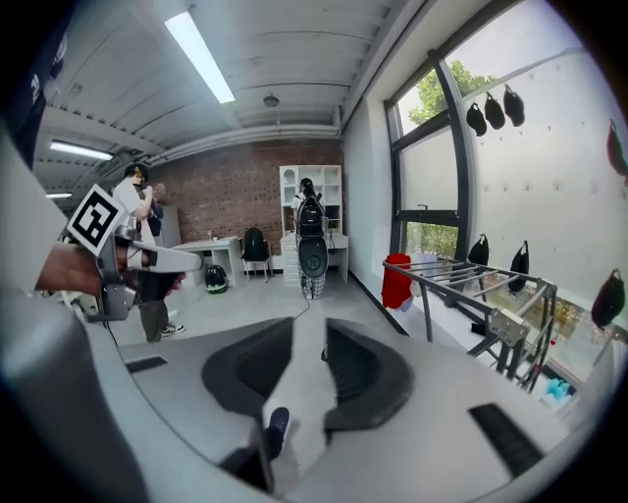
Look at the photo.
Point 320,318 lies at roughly 1.50 meters from the camera.
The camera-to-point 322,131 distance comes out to 2.06 meters.
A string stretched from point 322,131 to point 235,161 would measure 1.63 meters.
